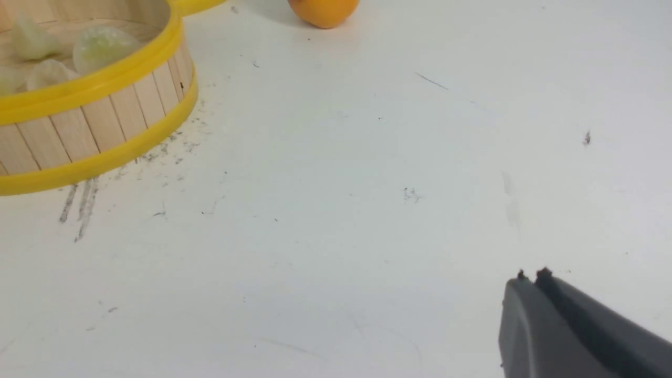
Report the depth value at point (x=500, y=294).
About 261 mm.
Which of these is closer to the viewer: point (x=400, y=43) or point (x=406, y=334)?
Point (x=406, y=334).
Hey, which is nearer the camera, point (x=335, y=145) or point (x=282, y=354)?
Point (x=282, y=354).
